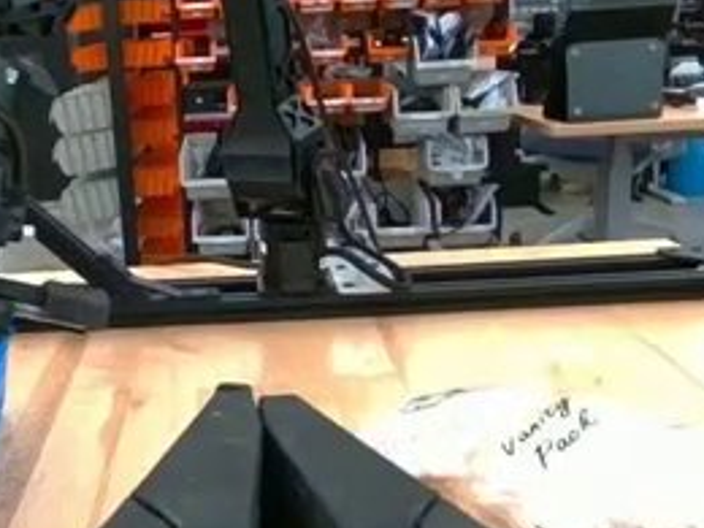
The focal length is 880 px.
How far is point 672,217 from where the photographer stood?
360.3 centimetres

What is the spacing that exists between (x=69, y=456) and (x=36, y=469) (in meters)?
0.024

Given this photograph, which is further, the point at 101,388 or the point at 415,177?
the point at 415,177

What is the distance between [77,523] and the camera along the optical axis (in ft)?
1.446

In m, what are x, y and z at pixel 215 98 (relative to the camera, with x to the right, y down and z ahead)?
(-0.409, -0.487, 2.569)

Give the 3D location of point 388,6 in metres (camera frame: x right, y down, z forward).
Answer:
(0.072, -0.596, 2.099)

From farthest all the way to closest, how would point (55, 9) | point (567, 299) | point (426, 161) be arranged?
point (426, 161) → point (567, 299) → point (55, 9)

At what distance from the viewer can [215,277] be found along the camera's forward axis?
0.793 metres

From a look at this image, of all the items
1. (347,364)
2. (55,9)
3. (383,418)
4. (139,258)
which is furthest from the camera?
(139,258)

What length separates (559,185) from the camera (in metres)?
3.655

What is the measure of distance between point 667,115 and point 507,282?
1613 millimetres

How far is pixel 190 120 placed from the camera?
8.474ft

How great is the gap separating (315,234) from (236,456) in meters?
0.664

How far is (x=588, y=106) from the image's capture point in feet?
7.202

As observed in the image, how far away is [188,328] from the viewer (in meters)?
0.721

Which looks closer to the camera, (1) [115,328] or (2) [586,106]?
(1) [115,328]

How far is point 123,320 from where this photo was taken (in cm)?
71.8

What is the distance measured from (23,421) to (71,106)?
2.259 meters

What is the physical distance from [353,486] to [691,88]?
259.3cm

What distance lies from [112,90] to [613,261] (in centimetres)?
210.2

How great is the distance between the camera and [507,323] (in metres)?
0.725

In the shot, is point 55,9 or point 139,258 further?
point 139,258

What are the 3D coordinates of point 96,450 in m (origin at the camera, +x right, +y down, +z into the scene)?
(-0.157, 0.115, 0.519)
